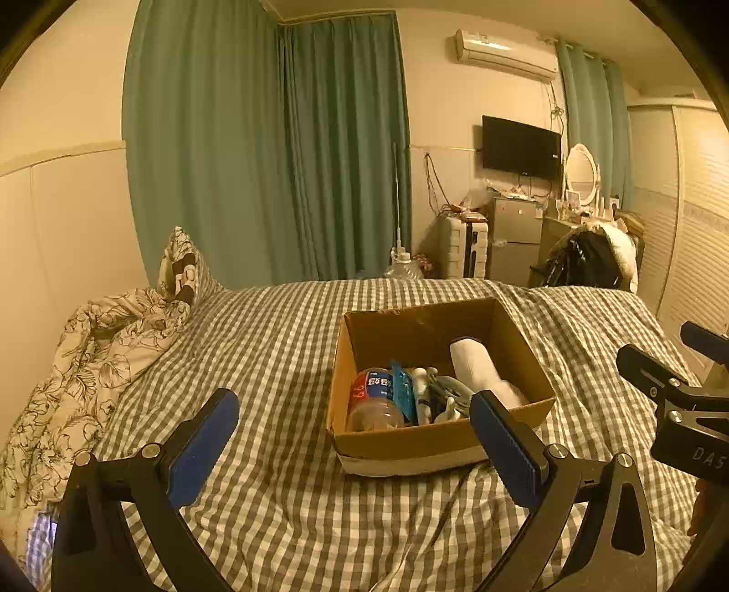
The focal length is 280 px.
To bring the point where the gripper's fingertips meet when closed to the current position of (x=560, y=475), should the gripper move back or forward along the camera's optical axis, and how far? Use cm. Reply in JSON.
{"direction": "back", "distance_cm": 8.0}

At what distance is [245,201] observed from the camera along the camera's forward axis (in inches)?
53.04

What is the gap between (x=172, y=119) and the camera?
0.701 m

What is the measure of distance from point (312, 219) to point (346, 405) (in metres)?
2.100

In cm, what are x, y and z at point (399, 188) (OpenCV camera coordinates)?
(36.3, -95.9, 202.6)

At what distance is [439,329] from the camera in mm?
378

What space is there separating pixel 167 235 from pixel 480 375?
3.345 ft

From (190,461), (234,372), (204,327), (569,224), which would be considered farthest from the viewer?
(569,224)

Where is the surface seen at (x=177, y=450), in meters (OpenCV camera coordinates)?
(-0.052, 0.041, 0.063)

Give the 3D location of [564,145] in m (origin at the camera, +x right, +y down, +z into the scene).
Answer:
(1.748, -1.373, 1.506)

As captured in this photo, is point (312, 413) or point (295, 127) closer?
point (312, 413)

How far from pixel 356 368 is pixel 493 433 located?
13.10 inches

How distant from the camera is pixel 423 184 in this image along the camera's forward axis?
1.950 meters

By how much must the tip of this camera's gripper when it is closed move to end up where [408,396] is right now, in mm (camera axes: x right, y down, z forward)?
(64, 64, 178)

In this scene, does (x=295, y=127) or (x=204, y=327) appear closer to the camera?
(x=204, y=327)

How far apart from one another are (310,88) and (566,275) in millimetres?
2215

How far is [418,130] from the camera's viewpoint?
1770 millimetres

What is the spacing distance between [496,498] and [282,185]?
2.116 m

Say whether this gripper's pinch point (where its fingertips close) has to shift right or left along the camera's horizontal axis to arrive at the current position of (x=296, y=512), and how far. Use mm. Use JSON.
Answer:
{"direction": "left", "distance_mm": 61}

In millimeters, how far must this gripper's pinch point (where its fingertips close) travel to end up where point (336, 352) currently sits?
177

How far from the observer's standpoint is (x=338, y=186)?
2.062 metres

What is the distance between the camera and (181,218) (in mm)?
888

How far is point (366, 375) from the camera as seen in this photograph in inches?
13.22

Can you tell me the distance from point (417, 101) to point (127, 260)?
83.82 inches

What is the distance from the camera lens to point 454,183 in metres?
1.893

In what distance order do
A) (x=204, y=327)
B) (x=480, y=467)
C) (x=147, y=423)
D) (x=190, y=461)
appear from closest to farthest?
(x=190, y=461) → (x=480, y=467) → (x=147, y=423) → (x=204, y=327)

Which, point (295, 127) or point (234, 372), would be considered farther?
point (295, 127)
